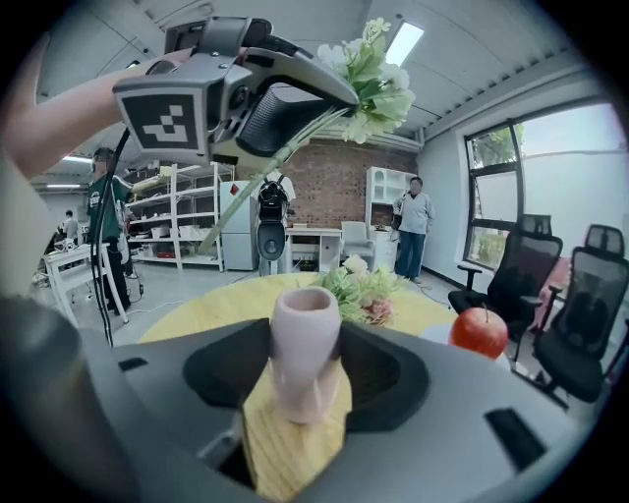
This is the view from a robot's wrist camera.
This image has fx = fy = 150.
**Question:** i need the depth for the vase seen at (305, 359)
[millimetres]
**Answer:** ~74 millimetres

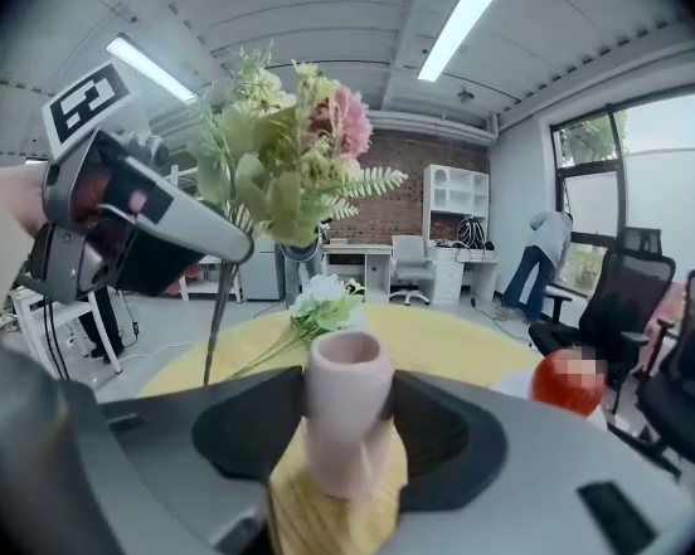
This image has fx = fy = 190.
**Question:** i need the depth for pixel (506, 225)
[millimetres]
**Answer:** ~2241 millimetres

